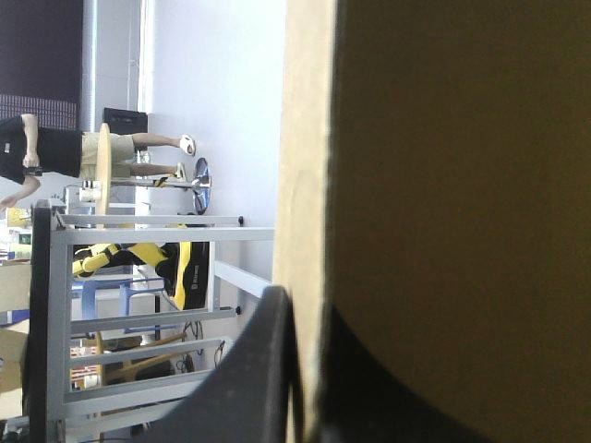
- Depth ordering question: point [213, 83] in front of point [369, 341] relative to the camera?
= no
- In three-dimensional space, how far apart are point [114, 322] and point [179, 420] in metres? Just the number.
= 2.76
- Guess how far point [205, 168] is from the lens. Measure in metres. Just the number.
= 3.57
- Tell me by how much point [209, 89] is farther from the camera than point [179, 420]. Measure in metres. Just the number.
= 3.45
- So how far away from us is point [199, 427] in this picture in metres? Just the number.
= 0.06
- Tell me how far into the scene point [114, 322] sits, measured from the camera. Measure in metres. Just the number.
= 2.56
